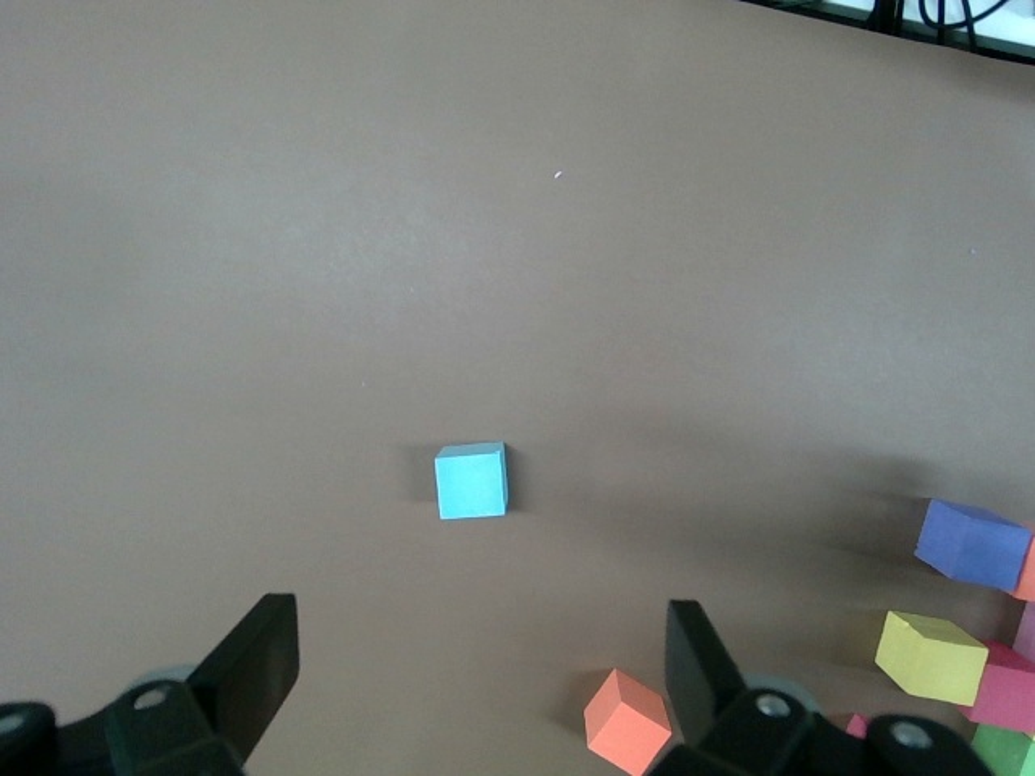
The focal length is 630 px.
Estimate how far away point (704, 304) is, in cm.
61.6
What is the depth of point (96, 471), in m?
0.66
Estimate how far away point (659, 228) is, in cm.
61.0
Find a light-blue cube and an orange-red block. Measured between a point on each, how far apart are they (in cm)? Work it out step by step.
Light-blue cube: at (471, 480), depth ≈ 58.4 cm
Orange-red block: at (628, 721), depth ≈ 60.1 cm
Offset in the image plane ≈ 27.9 cm
Depth offset = 60.1 − 58.4 = 1.7 cm
Straight-line distance = √(offset in the image plane² + depth offset²) = √(27.9² + 1.7²) = 28.0 cm
